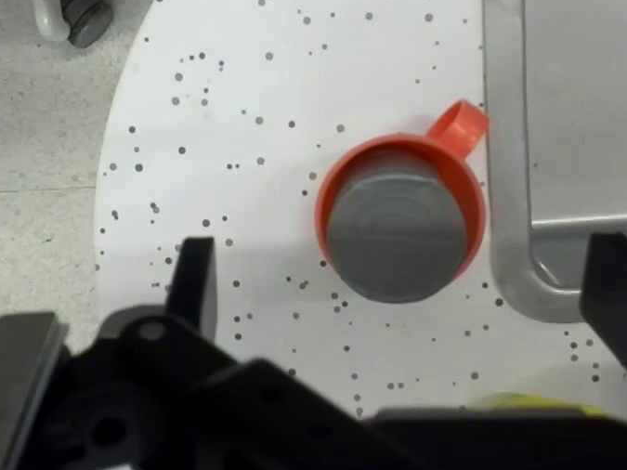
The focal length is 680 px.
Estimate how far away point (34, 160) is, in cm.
85.2
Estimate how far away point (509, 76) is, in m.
0.255
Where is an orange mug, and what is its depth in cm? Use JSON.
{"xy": [402, 208], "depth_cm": 20.0}
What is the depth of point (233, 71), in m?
0.267
